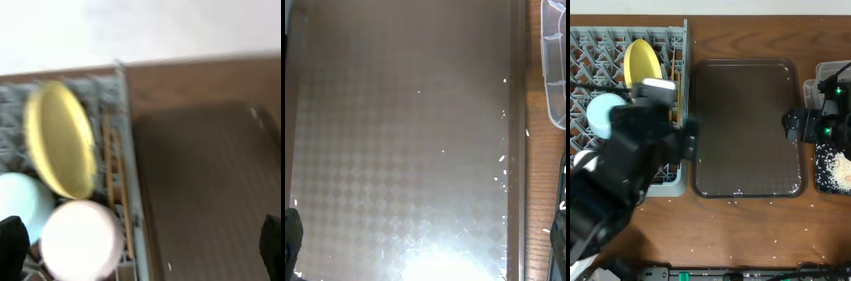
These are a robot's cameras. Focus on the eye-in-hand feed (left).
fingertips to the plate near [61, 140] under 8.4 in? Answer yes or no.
no
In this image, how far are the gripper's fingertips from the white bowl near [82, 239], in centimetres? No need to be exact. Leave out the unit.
27
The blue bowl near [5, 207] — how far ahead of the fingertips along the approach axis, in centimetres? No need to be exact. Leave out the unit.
20
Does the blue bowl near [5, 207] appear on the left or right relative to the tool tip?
left
